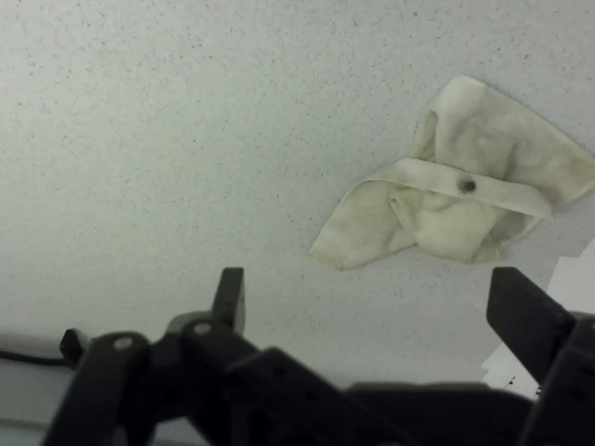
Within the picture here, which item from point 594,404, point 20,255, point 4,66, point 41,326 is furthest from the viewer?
point 41,326

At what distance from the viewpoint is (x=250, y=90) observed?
1.396 feet

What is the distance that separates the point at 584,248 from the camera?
1.608 feet

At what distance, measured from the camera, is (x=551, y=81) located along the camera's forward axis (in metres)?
0.403

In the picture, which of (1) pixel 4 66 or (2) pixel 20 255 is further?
(2) pixel 20 255

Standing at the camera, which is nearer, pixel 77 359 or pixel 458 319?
pixel 458 319

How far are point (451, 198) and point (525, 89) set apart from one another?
11.3 centimetres

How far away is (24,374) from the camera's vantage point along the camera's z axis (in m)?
0.639

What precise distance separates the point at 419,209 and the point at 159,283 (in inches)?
12.79

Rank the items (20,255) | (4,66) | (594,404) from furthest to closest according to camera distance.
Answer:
(20,255)
(4,66)
(594,404)

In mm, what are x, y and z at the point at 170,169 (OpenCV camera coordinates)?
(-134, -57, 477)

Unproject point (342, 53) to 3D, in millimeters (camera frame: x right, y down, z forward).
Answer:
(39, -149, 402)

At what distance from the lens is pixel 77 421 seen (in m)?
0.083

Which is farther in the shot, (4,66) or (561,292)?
(561,292)

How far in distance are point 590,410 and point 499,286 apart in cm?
7.5

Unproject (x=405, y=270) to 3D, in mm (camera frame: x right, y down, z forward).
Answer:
(122, 54, 525)

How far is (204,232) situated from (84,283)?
0.614 feet

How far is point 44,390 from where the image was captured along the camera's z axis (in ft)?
2.048

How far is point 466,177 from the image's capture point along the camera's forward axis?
1.326 feet

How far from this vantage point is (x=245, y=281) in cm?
55.2

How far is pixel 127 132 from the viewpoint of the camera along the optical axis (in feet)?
1.500

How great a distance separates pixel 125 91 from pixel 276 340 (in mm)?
357

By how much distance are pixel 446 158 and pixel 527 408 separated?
1.198 feet
